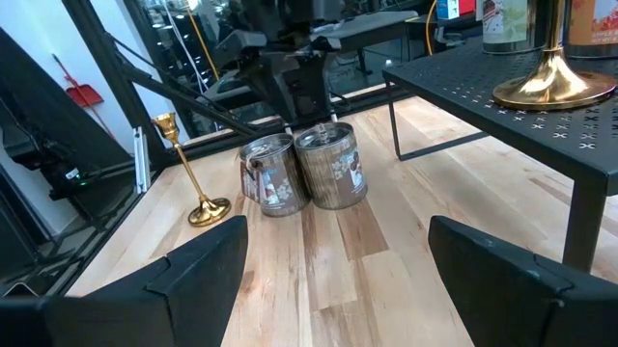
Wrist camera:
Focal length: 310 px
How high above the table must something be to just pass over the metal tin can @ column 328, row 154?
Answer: 0.089 m
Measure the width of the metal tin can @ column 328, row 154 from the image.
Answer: 0.068 m
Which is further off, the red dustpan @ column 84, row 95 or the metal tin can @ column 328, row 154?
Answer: The red dustpan
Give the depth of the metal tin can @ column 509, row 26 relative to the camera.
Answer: 0.314 m
